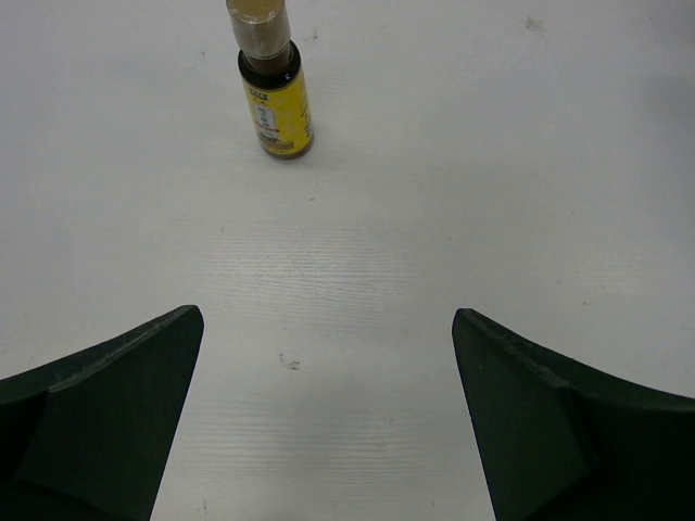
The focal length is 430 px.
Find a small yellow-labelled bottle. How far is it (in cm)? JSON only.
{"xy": [268, 56], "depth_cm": 21.8}
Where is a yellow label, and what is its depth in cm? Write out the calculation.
Pixel: (280, 114)
Endpoints: (253, 121), (309, 109)
Apparent span = √((309 − 253)² + (121 − 109)²) = 57 px
True span ≈ 3.8 cm
Depth = focal length × true span / apparent span = 430 × 3.8 / 57 = 28.7 cm
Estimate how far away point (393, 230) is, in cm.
33.4
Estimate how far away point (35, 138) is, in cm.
33.9
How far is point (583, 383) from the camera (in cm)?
8.0
